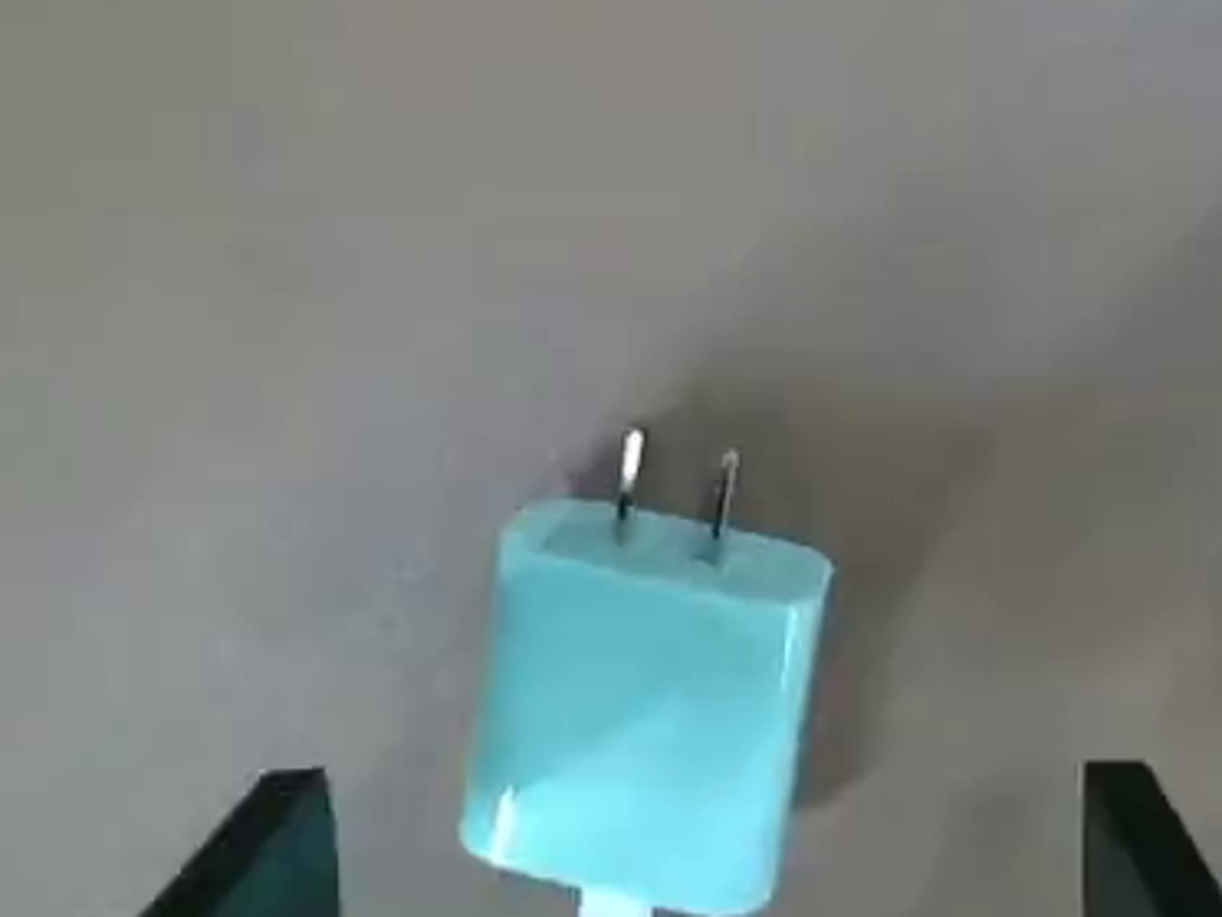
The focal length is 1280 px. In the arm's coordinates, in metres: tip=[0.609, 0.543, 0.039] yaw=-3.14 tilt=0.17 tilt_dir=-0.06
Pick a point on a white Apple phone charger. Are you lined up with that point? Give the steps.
White Apple phone charger: at (642, 708)
Going straight down, the gripper lands at: (722, 768)
Gap right in the picture ≈ -0.010 m
Gap up in the picture ≈ 0.007 m
Picture right, in the arm's axes = (cos(yaw), sin(yaw)) = (cos(-3.14), sin(-3.14)) = (-1.000, -0.002)
Picture up, in the arm's axes = (-sin(yaw), cos(yaw)) = (0.002, -1.000)
Move = gap right × picture right + gap up × picture up = -0.010 × (-1.000, -0.002) + 0.007 × (0.002, -1.000) = (0.010, -0.007) m
New position = tip + move = (0.609, 0.543) + (0.010, -0.007) = (0.619, 0.536) m
Length of the move = √(0.010² + (-0.007)²) = 0.012 m
Lined up (within 0.02 m)? 0.012 < 0.02, so yes
